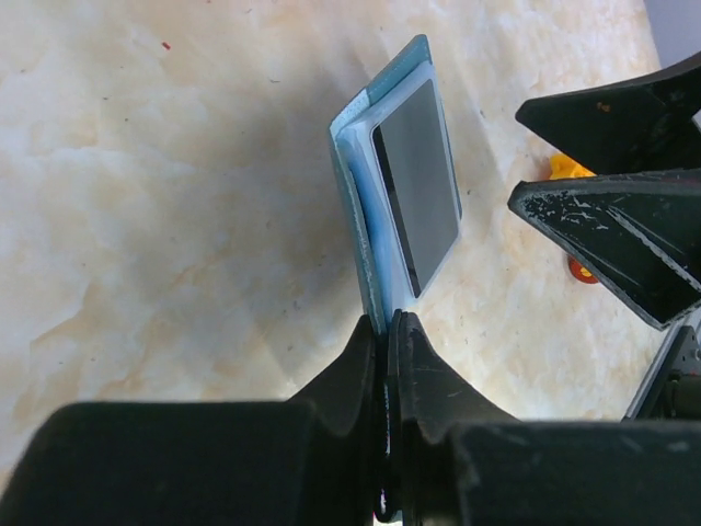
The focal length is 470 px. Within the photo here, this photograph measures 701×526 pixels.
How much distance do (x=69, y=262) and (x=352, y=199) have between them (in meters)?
0.106

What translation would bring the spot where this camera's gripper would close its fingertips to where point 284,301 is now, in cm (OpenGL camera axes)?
(-4.3, 0.1, -7.2)

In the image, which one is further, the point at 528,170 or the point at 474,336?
the point at 528,170

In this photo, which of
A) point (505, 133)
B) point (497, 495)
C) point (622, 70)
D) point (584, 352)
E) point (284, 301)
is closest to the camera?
point (497, 495)

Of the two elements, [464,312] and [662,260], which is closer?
[662,260]

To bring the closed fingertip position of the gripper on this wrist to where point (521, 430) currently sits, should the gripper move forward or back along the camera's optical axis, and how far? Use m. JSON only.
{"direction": "back", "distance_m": 0.116}

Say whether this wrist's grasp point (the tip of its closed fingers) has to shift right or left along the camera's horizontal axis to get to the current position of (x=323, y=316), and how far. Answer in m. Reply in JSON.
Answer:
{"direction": "left", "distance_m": 0.026}

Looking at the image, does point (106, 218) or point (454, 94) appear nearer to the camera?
point (106, 218)

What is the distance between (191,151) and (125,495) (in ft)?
0.612

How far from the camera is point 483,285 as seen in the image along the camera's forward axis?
0.307 metres

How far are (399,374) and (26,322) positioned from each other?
0.136m

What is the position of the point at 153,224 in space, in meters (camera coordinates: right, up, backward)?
(-0.076, 0.015, -0.190)

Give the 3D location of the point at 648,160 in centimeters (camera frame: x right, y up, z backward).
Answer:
(16.8, 5.8, -25.1)

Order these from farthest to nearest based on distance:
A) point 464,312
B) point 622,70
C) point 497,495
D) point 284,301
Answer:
point 622,70, point 464,312, point 284,301, point 497,495

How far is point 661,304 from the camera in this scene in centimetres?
18.2

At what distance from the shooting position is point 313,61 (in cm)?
24.0

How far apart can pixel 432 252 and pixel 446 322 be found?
0.242ft

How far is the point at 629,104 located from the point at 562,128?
0.035 meters

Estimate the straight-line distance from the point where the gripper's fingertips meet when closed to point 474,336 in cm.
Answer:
16.5

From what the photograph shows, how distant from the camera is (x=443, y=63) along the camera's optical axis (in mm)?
298

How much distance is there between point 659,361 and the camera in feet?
1.539

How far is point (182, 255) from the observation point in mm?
195

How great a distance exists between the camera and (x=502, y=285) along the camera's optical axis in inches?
12.56

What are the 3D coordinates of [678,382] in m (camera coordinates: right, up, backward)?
(0.329, -0.120, -0.444)

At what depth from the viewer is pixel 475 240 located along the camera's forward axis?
30.5cm

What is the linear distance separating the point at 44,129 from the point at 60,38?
3.4 cm

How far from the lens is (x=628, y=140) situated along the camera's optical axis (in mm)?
248
